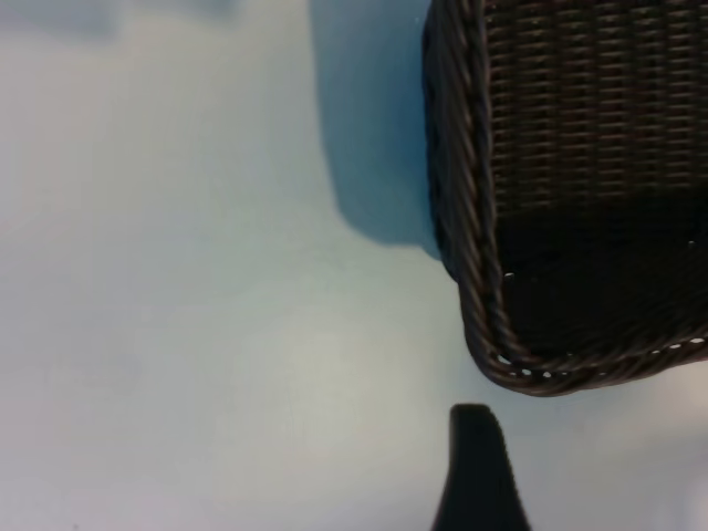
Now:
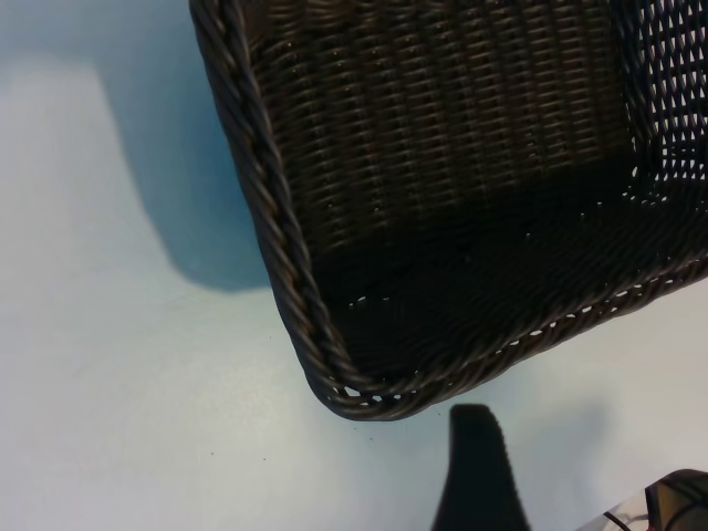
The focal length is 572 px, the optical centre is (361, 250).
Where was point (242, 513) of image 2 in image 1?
[350, 455]
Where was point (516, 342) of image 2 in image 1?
[676, 345]
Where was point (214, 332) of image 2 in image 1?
[361, 277]
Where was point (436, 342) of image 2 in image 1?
[592, 329]
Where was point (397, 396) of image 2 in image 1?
[547, 374]
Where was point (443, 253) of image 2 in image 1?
[597, 245]
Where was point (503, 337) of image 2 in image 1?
[666, 338]
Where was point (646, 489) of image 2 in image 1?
out of view
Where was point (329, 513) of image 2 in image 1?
[427, 477]
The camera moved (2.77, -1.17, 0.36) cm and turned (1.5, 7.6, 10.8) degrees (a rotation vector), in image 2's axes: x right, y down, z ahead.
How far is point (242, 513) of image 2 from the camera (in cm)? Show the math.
Match in image 1: (350, 455)
Lens distortion: small
Corrected for the turn = (350, 455) rotated by (-1.5, -7.6, -10.8) degrees = (314, 479)
Shift in x = 314 - 242 = 72 px
Pixels from centre = 314 - 361 = -47 px
Depth = (focal length * move right - pixels from centre * move ahead) / shift = (572 * 2.77 - (-47) * 0.36) / 72 = (1584.44 - (-16.92)) / 72 = 1601.36 / 72 = 22.2 cm
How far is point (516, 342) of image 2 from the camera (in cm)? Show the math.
Match in image 1: (676, 345)
Lens distortion: small
Corrected for the turn = (676, 345) rotated by (-1.5, -7.6, -10.8) degrees = (597, 304)
Shift in x = 597 - 516 = 81 px
Pixels from centre = 597 - 361 = 236 px
Depth = (focal length * move right - pixels from centre * move ahead) / shift = (572 * 2.77 - 236 * 0.36) / 81 = (1584.44 - 84.96) / 81 = 1499.48 / 81 = 18.5 cm
